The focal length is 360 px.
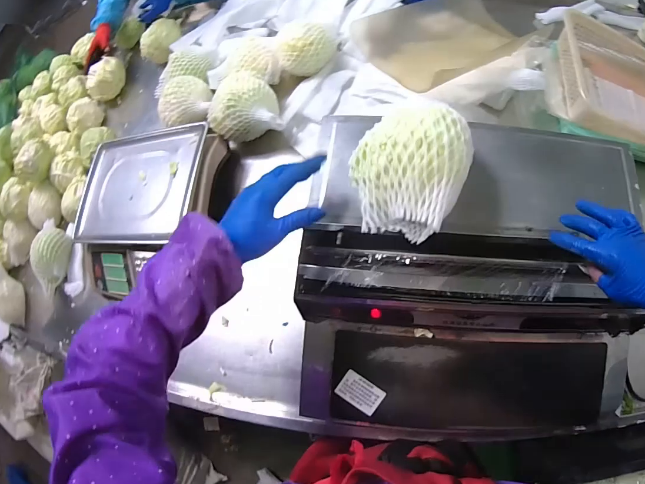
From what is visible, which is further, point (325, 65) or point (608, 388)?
point (325, 65)

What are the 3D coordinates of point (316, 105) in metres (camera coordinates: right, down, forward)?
(-0.020, -0.279, 0.711)

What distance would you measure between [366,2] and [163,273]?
30.95 inches

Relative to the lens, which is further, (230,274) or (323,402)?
(323,402)

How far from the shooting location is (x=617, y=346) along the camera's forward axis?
1.212 ft

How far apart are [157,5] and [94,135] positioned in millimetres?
408

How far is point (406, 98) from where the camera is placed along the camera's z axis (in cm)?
59.6

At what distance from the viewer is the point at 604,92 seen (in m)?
0.512

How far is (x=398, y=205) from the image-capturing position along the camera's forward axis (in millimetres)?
352

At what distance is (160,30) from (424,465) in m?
1.128

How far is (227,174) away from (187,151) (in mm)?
105

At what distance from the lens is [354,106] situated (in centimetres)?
71.0

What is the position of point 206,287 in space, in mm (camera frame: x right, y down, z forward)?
(-112, 42, 333)

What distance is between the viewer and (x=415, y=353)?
17.87 inches

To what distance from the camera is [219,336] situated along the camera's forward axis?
0.634 metres

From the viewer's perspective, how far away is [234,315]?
0.646m

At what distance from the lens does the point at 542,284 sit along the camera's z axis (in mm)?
380

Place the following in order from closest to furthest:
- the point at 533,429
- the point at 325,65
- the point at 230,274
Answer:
the point at 230,274 → the point at 533,429 → the point at 325,65

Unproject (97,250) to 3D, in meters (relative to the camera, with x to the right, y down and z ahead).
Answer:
(-0.496, 0.019, 0.678)

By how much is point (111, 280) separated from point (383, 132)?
640 millimetres

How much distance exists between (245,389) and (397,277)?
0.360 metres

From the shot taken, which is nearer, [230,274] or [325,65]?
[230,274]

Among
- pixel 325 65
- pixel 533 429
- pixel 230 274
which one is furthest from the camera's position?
pixel 325 65
